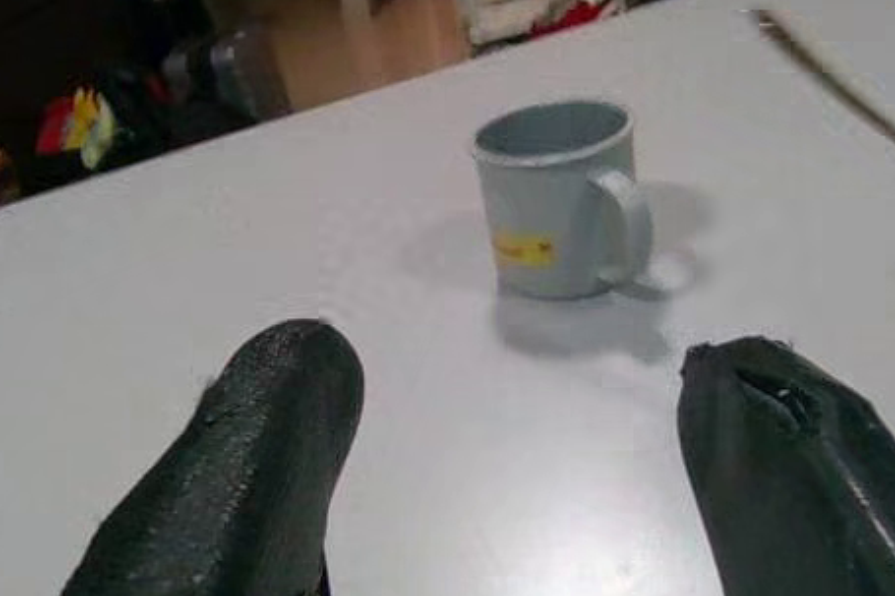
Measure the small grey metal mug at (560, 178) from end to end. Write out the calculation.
Real size: about 10.5 cm
Endpoints: (546, 102), (582, 296)
Size in the image = sqrt((582 - 546)^2 + (296 - 102)^2) = 197 px
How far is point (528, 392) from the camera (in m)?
0.35
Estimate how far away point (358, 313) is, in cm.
43.3
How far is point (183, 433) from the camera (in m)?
0.07
